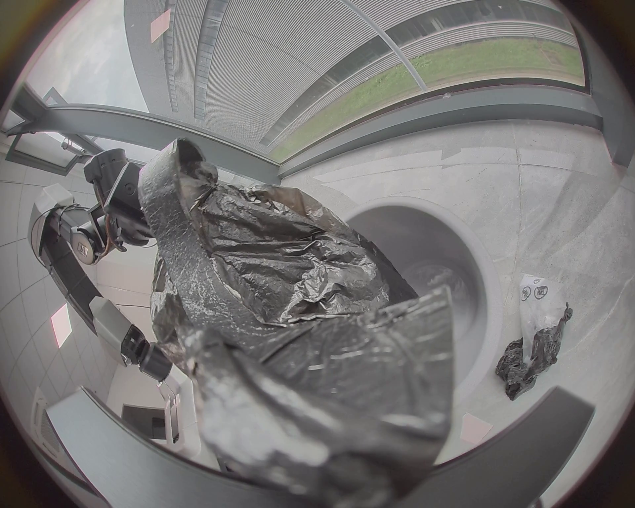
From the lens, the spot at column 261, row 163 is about 99 centimeters away.
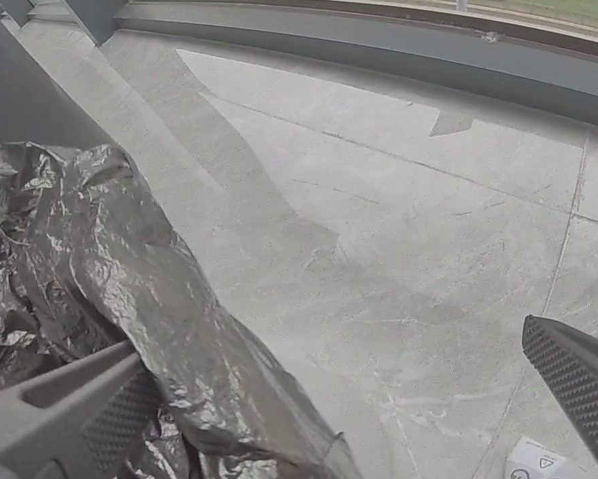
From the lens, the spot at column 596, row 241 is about 26 centimeters away.
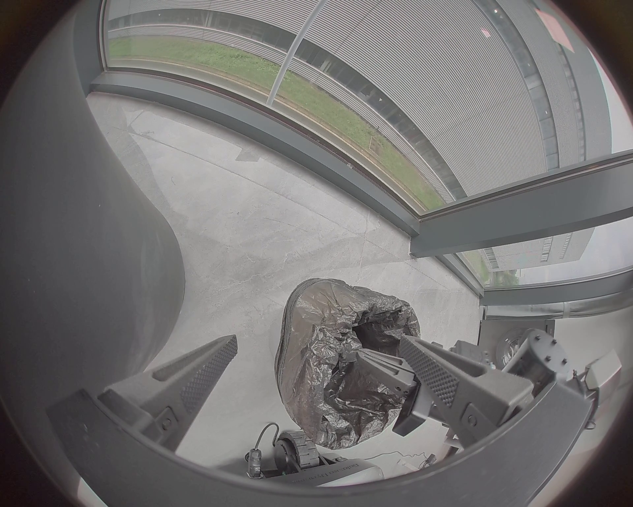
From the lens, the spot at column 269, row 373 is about 34 centimeters away.
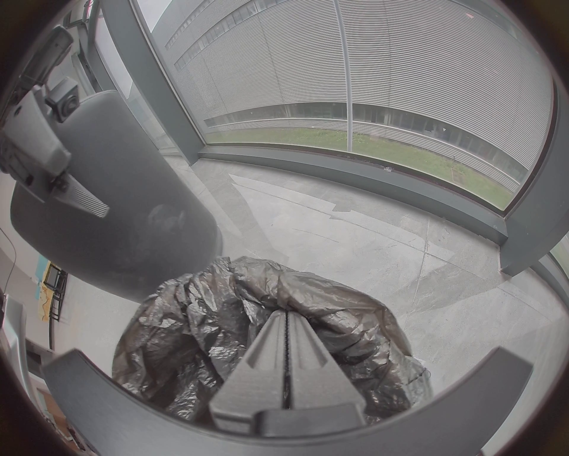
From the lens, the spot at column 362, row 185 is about 38 centimeters away.
